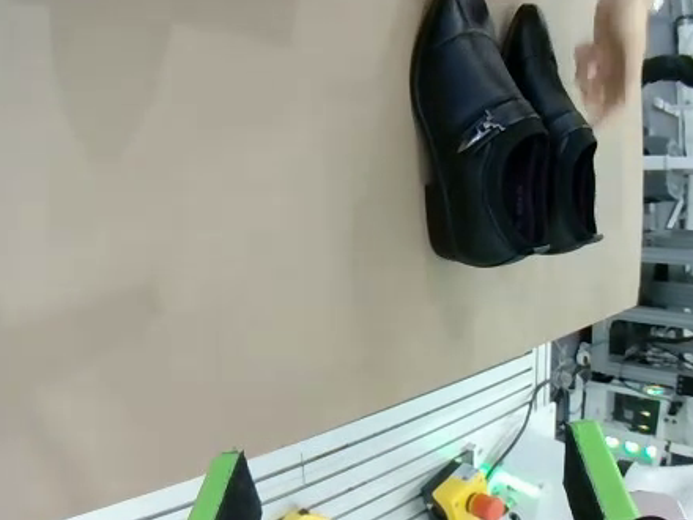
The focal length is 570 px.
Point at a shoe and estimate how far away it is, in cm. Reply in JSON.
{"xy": [487, 142], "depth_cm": 45.8}
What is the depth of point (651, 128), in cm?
313.3
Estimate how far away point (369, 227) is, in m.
0.47
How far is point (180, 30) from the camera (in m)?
0.33
